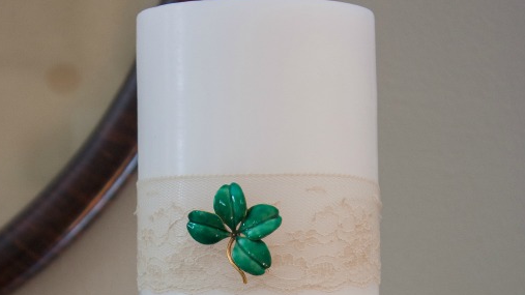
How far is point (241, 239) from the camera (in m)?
0.668
